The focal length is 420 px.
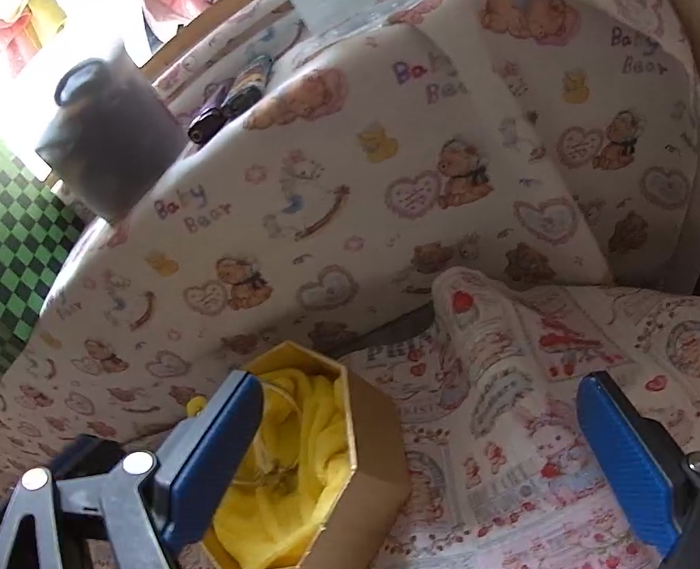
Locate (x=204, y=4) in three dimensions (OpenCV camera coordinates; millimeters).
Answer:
(-141, -242, 298)

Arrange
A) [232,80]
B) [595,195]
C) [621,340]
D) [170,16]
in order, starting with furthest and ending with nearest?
[170,16]
[232,80]
[595,195]
[621,340]

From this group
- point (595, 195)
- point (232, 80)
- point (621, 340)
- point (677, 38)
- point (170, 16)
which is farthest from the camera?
point (170, 16)

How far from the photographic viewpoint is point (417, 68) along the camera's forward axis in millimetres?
156

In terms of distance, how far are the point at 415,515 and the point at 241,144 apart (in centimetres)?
17.9

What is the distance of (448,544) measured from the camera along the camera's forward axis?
0.14m

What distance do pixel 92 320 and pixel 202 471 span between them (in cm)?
21.2

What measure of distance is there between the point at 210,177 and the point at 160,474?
0.472 feet

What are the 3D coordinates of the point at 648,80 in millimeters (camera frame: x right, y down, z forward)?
(148, -104, 154)

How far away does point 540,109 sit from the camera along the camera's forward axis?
171mm

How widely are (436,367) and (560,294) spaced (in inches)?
3.15

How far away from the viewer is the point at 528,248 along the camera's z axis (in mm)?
215

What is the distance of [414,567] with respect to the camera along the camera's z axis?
0.14 m

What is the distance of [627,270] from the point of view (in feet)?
0.79

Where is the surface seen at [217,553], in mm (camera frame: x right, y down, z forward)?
(-71, 131, 168)

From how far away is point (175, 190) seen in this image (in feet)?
0.62

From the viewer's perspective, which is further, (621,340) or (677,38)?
(621,340)

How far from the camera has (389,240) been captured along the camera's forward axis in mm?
216

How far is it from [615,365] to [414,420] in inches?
4.01

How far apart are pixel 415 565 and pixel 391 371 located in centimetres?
11.0

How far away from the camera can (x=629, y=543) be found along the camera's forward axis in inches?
3.84

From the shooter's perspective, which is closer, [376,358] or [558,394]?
[558,394]

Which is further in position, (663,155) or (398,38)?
(663,155)
